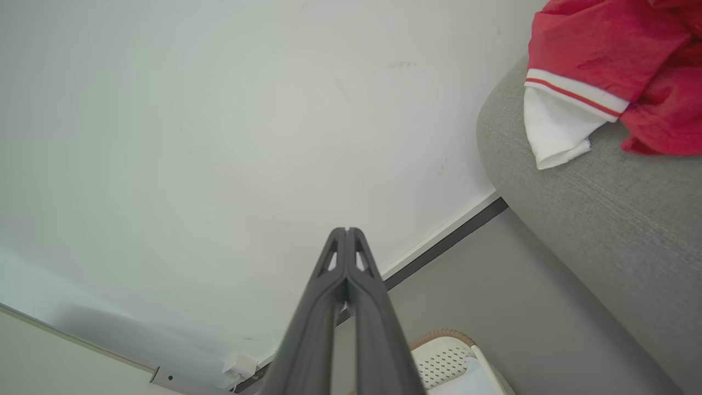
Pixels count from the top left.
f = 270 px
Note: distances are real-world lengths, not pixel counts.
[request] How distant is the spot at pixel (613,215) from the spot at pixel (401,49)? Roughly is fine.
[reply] 42 cm.
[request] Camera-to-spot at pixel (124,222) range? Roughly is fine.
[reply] 65 cm.
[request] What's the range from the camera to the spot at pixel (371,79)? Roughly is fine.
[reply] 50 cm.
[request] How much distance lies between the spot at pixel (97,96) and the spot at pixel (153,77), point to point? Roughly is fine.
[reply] 12 cm.
